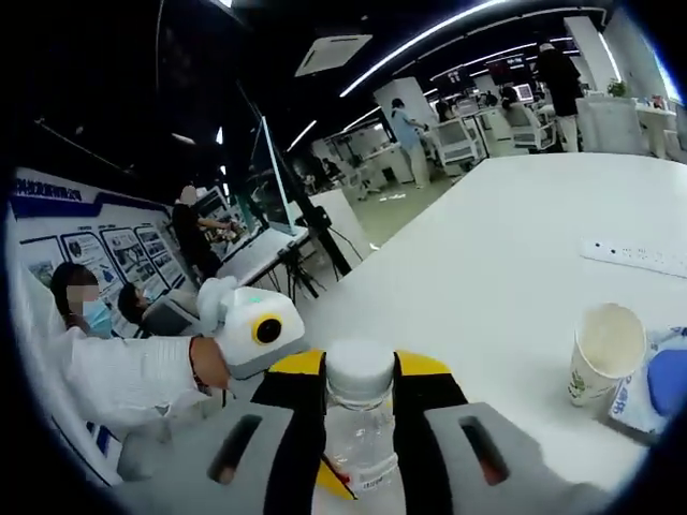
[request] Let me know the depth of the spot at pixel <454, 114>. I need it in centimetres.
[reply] about 229.1 centimetres
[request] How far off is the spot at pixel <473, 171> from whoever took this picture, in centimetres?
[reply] about 75.1 centimetres
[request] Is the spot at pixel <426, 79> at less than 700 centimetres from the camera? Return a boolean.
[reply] true
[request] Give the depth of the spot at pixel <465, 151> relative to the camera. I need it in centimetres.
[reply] about 234.0 centimetres
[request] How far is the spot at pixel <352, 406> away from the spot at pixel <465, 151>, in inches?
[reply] about 114.5 inches
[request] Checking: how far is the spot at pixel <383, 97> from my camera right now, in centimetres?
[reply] about 445.4 centimetres
